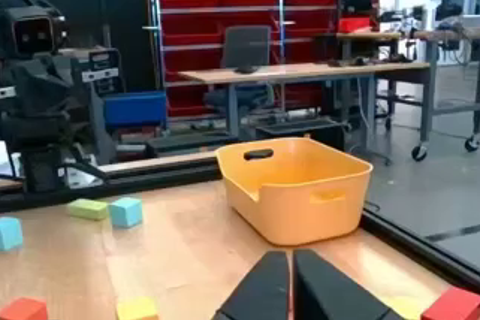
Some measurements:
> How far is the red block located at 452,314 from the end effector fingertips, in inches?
13.1in
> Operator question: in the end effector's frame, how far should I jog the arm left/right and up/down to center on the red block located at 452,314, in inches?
6.3in right; 7.0in down
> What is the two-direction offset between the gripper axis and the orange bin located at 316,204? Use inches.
2.8in right; 5.9in down
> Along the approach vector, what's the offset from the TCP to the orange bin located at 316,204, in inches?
15.5in
